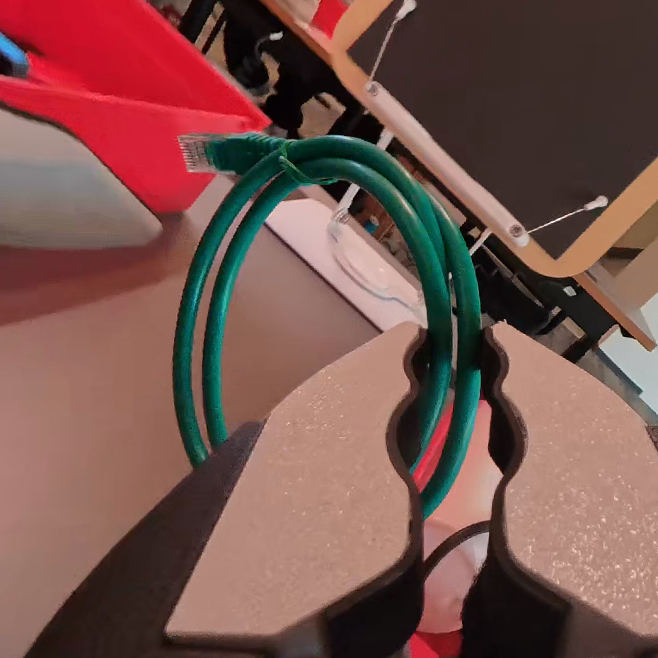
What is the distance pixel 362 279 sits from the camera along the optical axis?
62.3 cm

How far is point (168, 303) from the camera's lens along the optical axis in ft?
1.348

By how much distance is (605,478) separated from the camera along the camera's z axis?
76mm

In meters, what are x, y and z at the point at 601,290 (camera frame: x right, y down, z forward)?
(0.880, -0.123, 1.674)

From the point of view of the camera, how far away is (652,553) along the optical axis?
6.4cm

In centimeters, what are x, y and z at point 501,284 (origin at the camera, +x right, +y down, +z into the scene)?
(60.9, -14.8, 187.5)

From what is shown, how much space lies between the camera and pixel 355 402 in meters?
0.100

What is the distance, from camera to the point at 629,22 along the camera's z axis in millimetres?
503

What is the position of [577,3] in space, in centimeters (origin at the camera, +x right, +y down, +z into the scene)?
(23.9, -30.5, 51.5)

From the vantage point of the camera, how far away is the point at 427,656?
0.244 meters

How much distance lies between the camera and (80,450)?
0.955 ft

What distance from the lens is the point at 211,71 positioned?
48.4 centimetres
